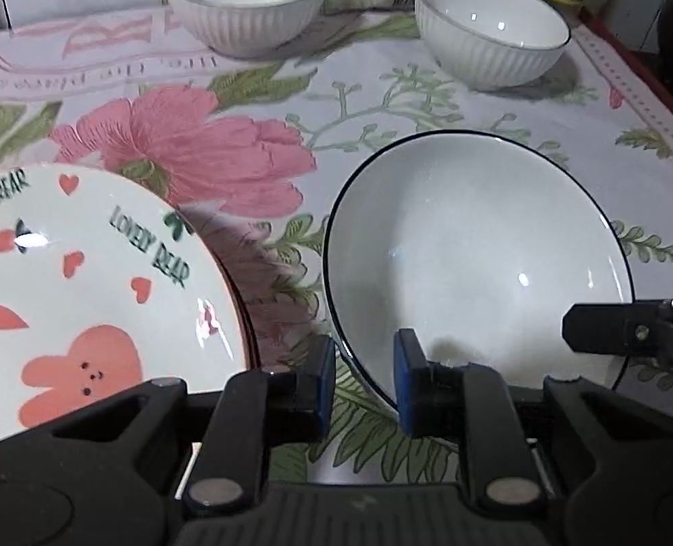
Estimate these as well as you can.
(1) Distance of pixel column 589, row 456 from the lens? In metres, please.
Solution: 0.068
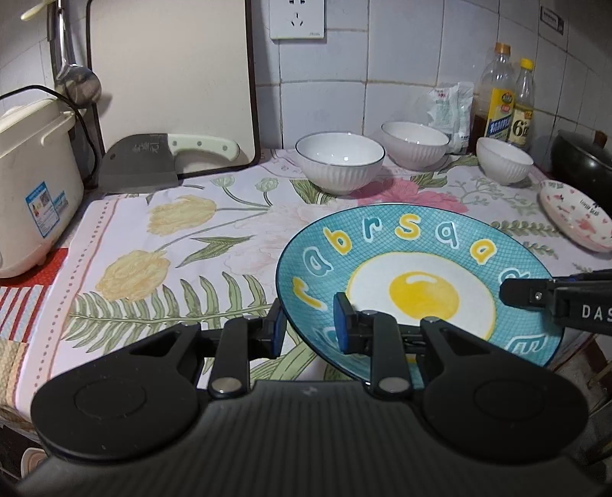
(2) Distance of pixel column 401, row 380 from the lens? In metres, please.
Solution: 0.062
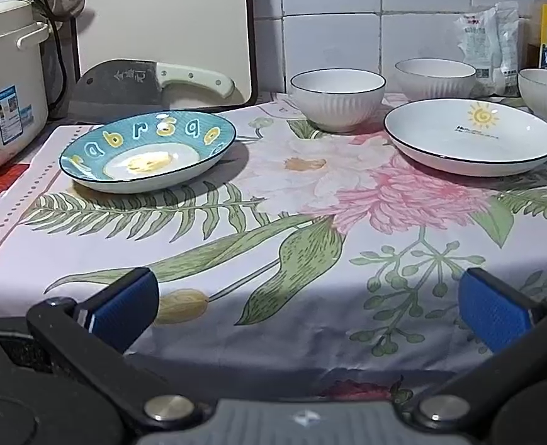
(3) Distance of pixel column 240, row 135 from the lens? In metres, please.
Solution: 0.583
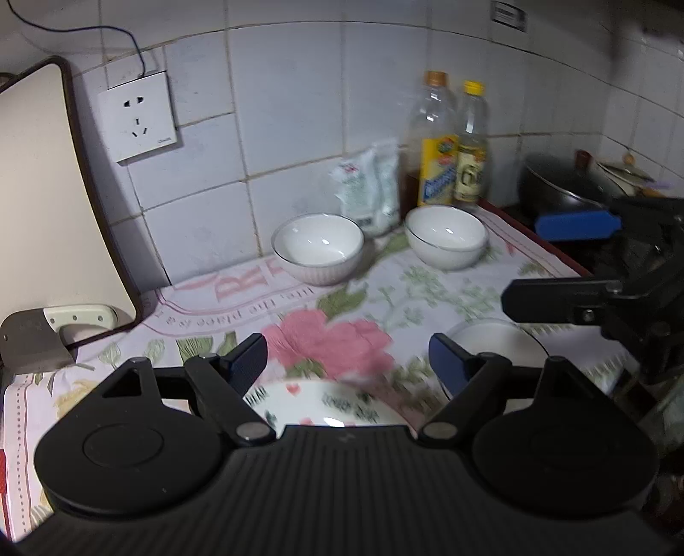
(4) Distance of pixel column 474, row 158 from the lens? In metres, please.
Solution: 0.497
